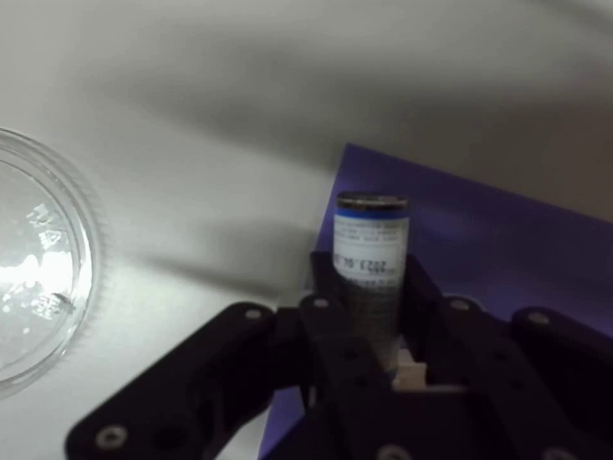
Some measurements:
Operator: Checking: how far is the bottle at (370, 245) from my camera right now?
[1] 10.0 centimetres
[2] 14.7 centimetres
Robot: 2
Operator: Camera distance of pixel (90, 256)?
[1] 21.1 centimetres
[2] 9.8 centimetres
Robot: 1
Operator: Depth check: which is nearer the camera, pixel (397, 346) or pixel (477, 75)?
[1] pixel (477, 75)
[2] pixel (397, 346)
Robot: 2
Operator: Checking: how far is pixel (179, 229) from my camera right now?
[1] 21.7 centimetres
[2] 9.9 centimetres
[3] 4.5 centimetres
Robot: 1
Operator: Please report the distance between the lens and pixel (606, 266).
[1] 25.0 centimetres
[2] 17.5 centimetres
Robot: 1
